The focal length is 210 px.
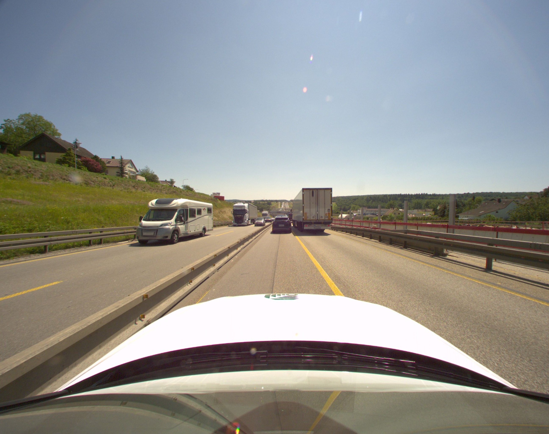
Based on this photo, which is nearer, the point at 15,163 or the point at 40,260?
the point at 40,260

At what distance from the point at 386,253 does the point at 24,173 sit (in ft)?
148

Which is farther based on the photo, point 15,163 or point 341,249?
point 15,163

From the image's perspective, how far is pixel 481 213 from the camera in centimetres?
6706

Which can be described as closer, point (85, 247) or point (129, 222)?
point (85, 247)

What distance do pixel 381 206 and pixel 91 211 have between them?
90.5 ft

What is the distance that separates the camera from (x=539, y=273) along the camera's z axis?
5.34m

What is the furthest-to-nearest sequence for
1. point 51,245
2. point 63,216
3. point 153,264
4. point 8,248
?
point 63,216 > point 51,245 > point 8,248 > point 153,264

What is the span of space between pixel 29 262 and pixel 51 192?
1058 inches

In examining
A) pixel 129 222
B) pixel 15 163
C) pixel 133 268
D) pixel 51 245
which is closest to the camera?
pixel 133 268

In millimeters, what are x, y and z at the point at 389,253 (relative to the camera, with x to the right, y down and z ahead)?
(4454, 1493, 8204)

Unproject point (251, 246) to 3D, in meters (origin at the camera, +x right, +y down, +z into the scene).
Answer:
(-1.33, 1.54, 10.23)

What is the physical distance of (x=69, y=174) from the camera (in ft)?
116

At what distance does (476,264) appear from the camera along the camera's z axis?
20.8 ft

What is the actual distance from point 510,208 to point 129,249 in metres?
96.4

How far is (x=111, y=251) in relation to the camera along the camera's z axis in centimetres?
940

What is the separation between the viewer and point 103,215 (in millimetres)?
17583

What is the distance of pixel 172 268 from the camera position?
604cm

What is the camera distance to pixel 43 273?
571 cm

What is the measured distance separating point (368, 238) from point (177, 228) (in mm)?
12344

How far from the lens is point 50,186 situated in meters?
28.1

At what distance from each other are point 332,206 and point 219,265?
13.2 meters

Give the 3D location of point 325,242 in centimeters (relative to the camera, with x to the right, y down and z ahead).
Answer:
(269, 151, 1170)
